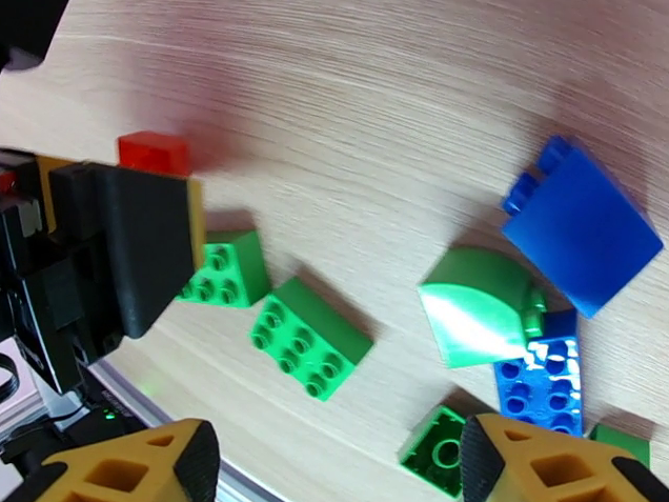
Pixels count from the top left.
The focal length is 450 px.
First claim: the blue lego seen at (574, 224) is not nearer the camera than the green lego seen at (305, 336). Second claim: the green lego seen at (305, 336) is not nearer the camera than the blue lego seen at (574, 224). Which is accurate, the first claim or the second claim?

The second claim

Suppose the arm on whichever side of the frame is closer handles the blue lego seen at (574, 224). Is that the left-side arm?

No

Drawing a vertical divider line midway between the blue lego seen at (574, 224) and the green lego seen at (305, 336), which side of it is the green lego seen at (305, 336) on, left or right?

Left

If you set aside whichever of the green lego seen at (305, 336) and the blue lego seen at (574, 224) is farther from the camera, is the green lego seen at (305, 336) what remains?

No

